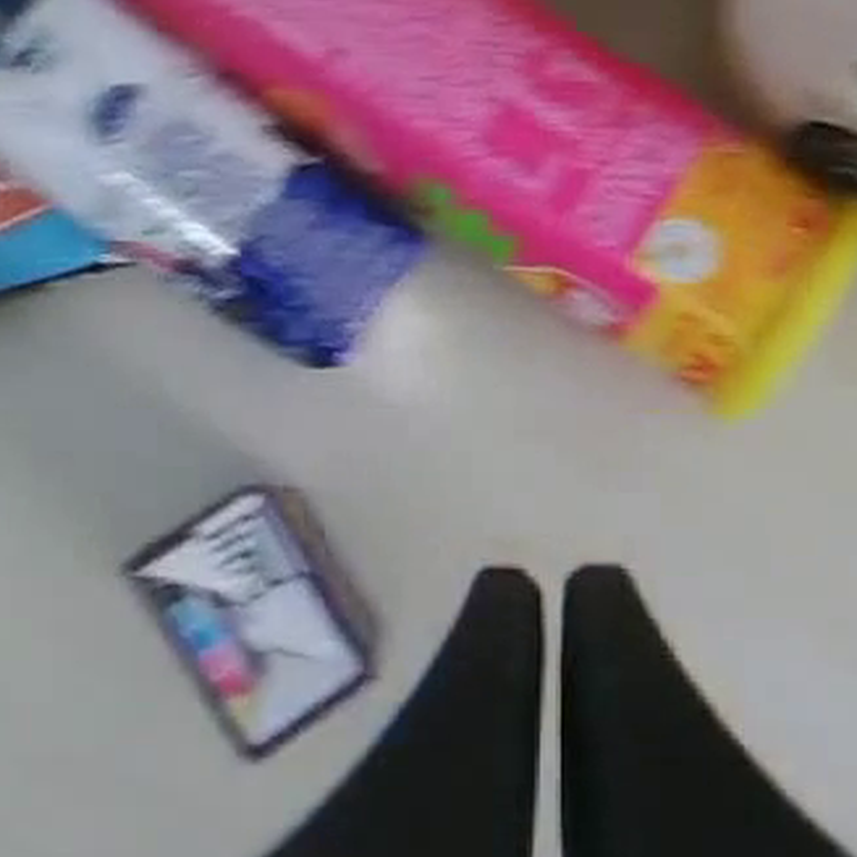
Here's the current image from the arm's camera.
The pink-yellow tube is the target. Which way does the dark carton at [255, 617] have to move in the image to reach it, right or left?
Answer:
Right
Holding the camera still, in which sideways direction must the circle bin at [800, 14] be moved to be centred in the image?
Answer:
Left
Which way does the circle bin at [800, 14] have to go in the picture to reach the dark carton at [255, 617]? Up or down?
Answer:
Down
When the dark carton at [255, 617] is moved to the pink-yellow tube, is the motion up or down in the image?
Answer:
Up
